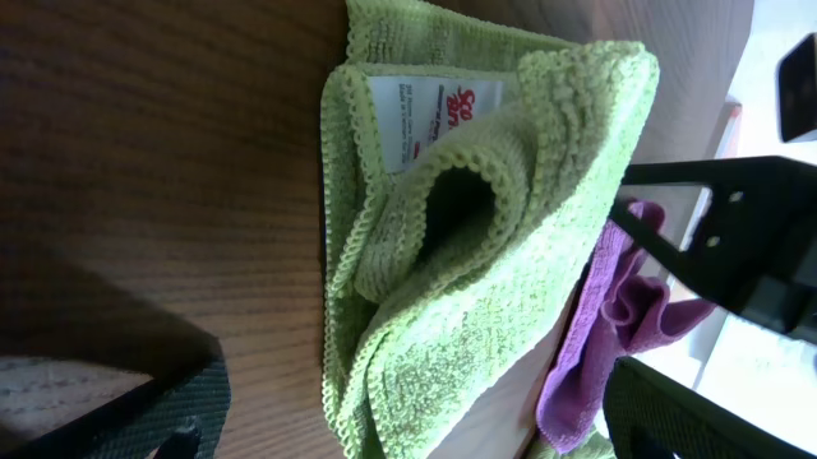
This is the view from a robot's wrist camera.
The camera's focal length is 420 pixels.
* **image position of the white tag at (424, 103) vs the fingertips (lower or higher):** higher
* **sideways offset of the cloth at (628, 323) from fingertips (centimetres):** 20.6 to the right
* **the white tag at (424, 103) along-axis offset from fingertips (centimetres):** 3.3
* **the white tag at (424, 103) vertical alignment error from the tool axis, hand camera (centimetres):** 5.5 up
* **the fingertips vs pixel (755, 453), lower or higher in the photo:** higher
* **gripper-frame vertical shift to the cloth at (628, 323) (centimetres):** 17.8 down
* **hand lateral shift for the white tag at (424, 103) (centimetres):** 0.4 to the right
